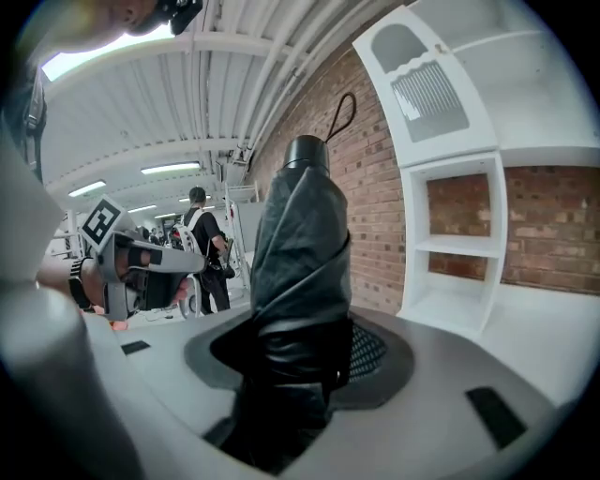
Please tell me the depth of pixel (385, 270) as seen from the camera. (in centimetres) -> Close to 76.5 centimetres.
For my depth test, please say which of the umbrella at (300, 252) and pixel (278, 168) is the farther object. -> It would be pixel (278, 168).
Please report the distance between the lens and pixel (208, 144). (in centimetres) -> Looks like 208.6 centimetres.
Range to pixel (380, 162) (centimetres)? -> Close to 67.9 centimetres.
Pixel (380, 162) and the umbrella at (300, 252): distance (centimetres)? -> Looks like 86.2 centimetres.
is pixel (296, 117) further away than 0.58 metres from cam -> yes
